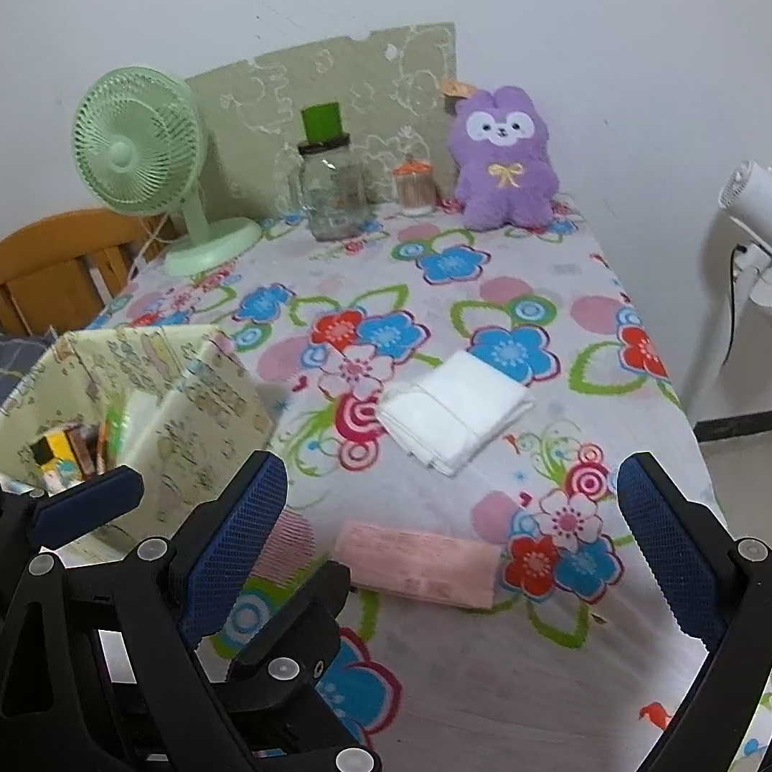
Please determine how far apart the purple plush seen at 508,166 and the patterned storage box seen at 181,389 are. Use inches.
18.2

Checking: how far is the folded white cloth seen at 454,410 from the pink tissue packet seen at 418,568 in inches?
4.2

Which is nearer to us in this shot, the folded white cloth seen at 454,410 or the purple plush seen at 508,166?
folded white cloth

How far should the jaws open to grab the folded white cloth seen at 454,410 in inches?
3.4

distance camera the patterned storage box seen at 181,389
Use inches.
8.4

